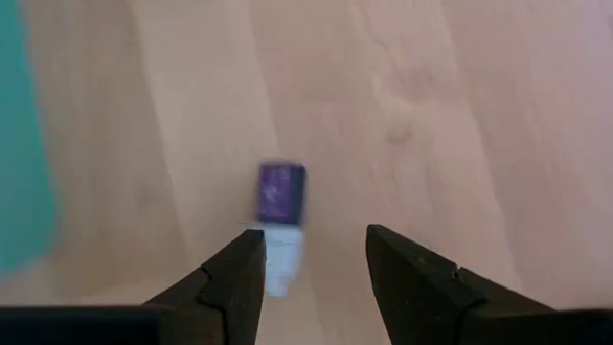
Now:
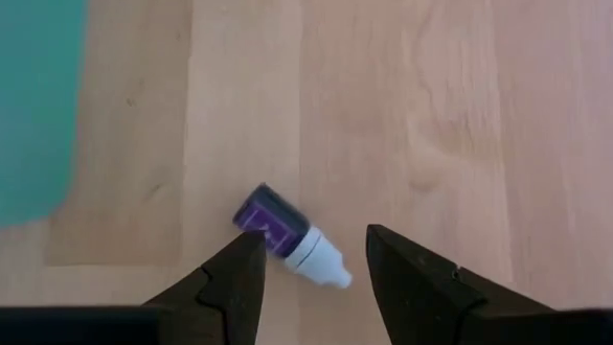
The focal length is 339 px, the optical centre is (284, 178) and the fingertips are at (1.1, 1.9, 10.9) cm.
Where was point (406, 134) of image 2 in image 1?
[373, 94]
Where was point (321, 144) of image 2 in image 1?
[294, 119]
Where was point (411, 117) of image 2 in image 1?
[374, 75]
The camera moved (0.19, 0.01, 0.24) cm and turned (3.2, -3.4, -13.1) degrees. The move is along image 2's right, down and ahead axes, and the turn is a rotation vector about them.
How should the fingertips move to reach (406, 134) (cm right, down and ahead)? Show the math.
Match in image 1: (373, 94)
Lens distortion: small
With the camera's turn undone = (373, 94) rotated by (-3.2, 3.4, 13.1) degrees = (408, 137)
Parallax in y = 137 - 134 = 3 px, too small to triangulate
Depth by eye ≈ 15.1 cm
Right of the camera = (x - centre x) · depth / focal length = (406 - 284) · 15.1 / 339 = 5.4 cm
Down from the camera = (y - centre y) · depth / focal length = (134 - 178) · 15.1 / 339 = -2.0 cm
From the fingertips = (right, down, depth) - fingertips = (5.4, -2.0, 15.1) - (1.1, 1.9, 10.9) = (4.3, -3.9, 4.2) cm
Between the fingers? no
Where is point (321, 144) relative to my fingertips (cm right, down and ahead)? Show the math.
Match in image 1: (294, 119)
Lens distortion: small
With the camera's turn undone = (294, 119) rotated by (-3.2, 3.4, 13.1) degrees = (325, 144)
Parallax in x = 325 - 321 = 4 px, too small to triangulate
Depth by eye ≈ 14.4 cm
Right of the camera = (x - centre x) · depth / focal length = (321 - 284) · 14.4 / 339 = 1.6 cm
Down from the camera = (y - centre y) · depth / focal length = (144 - 178) · 14.4 / 339 = -1.4 cm
From the fingertips = (right, down, depth) - fingertips = (1.6, -1.4, 14.4) - (1.1, 1.9, 10.9) = (0.5, -3.3, 3.5) cm
Between the fingers? no
